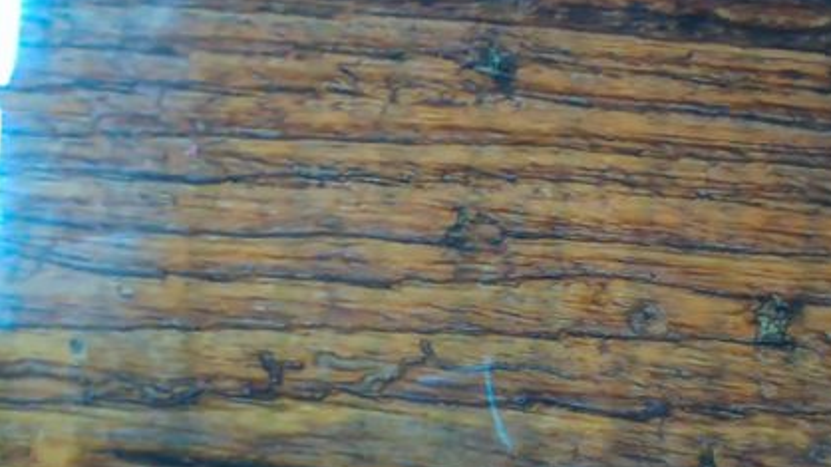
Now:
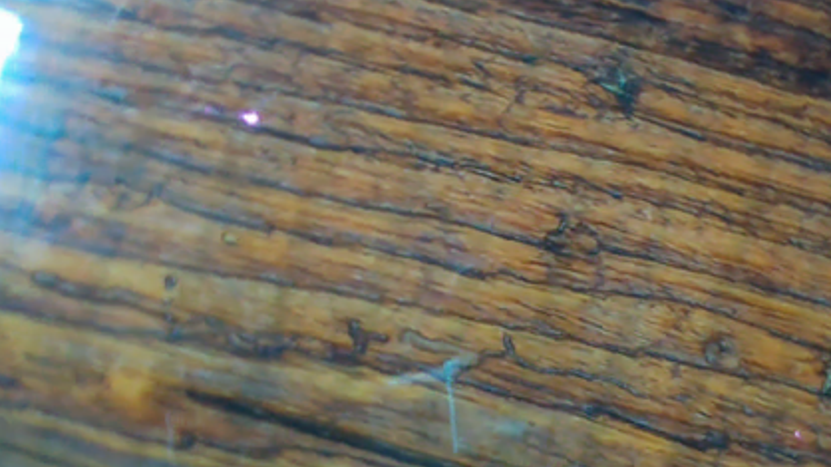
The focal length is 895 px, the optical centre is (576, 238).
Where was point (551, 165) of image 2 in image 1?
[439, 160]
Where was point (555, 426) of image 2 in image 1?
[490, 423]
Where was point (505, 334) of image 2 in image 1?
[422, 340]
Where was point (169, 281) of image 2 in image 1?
[75, 344]
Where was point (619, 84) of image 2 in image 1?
[493, 64]
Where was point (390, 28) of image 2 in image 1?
[248, 49]
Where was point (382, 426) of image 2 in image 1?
[314, 453]
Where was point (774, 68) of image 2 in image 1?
[651, 20]
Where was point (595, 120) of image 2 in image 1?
[475, 105]
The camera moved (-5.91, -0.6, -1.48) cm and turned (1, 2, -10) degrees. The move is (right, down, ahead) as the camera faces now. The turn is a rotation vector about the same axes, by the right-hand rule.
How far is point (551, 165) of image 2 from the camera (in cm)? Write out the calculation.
In image 1: (439, 160)
Lens distortion: small
Corrected for the turn = (439, 160) rotated by (-1, -2, 10) degrees = (422, 150)
Shift in x = 422 - 551 = -129 px
Pixels from centre = 422 - 576 = -154 px
Depth = (focal length * move right - pixels from centre * move ahead) / shift = (895 * (-5.91) - (-154) * (-1.48)) / (-129) = (-5289.45 - 227.92) / (-129) = -5517.37 / (-129) = 42.8 cm
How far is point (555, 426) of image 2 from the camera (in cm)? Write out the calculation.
In image 1: (490, 423)
Lens distortion: small
Corrected for the turn = (490, 423) rotated by (-1, -2, 10) degrees = (426, 420)
Shift in x = 426 - 555 = -129 px
Pixels from centre = 426 - 576 = -150 px
Depth = (focal length * move right - pixels from centre * move ahead) / shift = (895 * (-5.91) - (-150) * (-1.48)) / (-129) = (-5289.45 - 222) / (-129) = -5511.45 / (-129) = 42.7 cm
